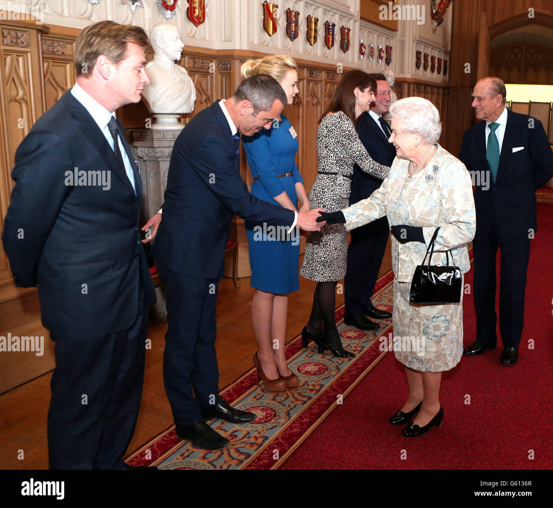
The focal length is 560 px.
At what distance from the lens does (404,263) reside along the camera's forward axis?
275 cm

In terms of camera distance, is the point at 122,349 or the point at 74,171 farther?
the point at 122,349

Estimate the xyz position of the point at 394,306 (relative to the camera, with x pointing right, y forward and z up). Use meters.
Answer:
(0.63, 2.96, -0.28)

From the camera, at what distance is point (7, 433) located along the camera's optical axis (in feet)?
9.98

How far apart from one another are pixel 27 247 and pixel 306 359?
2463 mm

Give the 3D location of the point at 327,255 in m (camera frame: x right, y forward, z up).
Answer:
(0.36, 3.95, -0.01)

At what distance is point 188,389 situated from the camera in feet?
9.34

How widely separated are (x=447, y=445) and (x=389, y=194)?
1.36m

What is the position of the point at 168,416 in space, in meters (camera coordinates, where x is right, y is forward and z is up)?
(-0.63, 3.24, -0.95)

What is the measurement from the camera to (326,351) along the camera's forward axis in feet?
13.7

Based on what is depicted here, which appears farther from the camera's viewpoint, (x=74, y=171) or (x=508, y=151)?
(x=508, y=151)

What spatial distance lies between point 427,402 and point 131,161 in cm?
195

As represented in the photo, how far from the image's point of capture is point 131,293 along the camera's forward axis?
7.32 feet

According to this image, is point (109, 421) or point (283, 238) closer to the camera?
point (109, 421)

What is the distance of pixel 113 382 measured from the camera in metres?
2.30

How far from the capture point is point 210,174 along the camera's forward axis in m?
2.59

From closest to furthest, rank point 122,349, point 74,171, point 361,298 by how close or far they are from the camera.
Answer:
point 74,171 < point 122,349 < point 361,298

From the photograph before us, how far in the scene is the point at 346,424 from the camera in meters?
3.12

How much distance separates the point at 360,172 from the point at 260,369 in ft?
6.16

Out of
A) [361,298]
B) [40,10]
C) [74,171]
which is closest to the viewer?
[74,171]

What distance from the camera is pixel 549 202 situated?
11.1m

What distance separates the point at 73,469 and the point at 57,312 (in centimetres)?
67

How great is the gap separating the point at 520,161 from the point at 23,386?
3.59m
